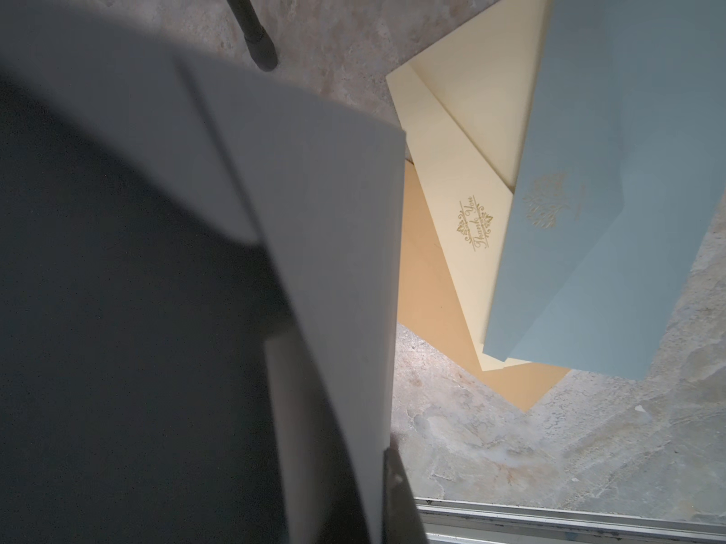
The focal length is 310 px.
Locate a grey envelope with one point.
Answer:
(323,188)

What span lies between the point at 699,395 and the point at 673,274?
8.7 centimetres

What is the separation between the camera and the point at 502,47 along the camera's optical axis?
19.2 centimetres

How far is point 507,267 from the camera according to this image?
0.734 feet

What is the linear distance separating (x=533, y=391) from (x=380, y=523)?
22.9 centimetres

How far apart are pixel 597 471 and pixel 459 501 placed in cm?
13.6

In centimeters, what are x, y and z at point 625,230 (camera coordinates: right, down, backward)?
(17.1, -2.5, -19.2)

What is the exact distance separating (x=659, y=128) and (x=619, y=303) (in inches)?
4.04

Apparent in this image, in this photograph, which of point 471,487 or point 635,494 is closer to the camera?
point 635,494

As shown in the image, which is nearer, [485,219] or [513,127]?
[513,127]

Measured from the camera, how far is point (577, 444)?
9.51 inches

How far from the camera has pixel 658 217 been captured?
0.184 m

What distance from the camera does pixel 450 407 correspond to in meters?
0.278

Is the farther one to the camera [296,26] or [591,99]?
[296,26]

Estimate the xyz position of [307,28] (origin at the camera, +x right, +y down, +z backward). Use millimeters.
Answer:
(-40, -166, -234)

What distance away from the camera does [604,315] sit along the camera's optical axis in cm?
20.9

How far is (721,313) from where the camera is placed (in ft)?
0.603

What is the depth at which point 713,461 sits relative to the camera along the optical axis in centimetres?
20.7
